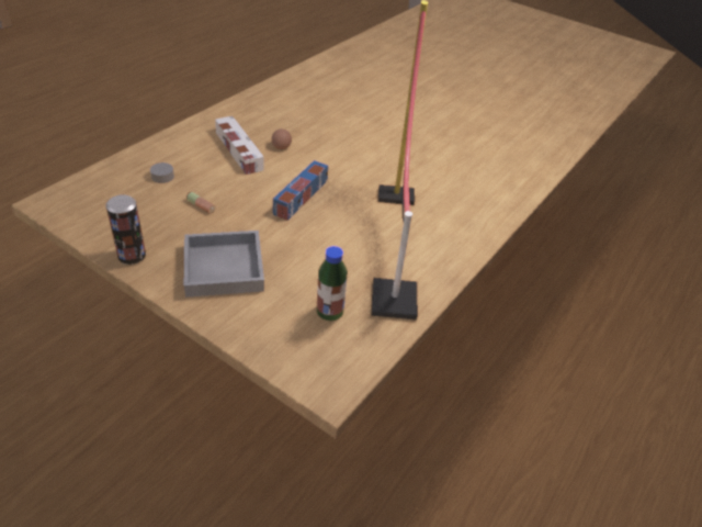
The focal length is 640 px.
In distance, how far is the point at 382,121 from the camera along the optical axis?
1.71 metres

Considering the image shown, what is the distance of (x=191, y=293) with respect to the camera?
1179mm

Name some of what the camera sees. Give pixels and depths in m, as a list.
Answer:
- box [239,145]: 1.499 m
- cylinder [161,172]: 1.428 m
- can [126,228]: 1.172 m
- ball [281,138]: 1.536 m

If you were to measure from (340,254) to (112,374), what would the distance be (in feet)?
3.43

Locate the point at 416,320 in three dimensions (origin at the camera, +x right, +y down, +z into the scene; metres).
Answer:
(0.120, 0.104, 1.178)

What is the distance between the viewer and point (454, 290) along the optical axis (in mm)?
1247

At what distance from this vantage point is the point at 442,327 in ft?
6.71

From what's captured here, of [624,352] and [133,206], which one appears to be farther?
[624,352]

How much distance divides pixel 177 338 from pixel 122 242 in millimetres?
797

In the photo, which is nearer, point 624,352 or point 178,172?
point 178,172

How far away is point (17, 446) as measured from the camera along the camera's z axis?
5.369 feet

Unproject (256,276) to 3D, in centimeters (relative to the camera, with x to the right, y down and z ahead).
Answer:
(-18.3, 2.4, 123.3)

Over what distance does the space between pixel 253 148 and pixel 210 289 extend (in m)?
0.45

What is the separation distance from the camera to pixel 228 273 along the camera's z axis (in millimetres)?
1232

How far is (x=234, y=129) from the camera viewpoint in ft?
5.09

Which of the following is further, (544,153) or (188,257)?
(544,153)

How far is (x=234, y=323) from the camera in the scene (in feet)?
3.75

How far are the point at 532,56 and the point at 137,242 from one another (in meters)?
1.48
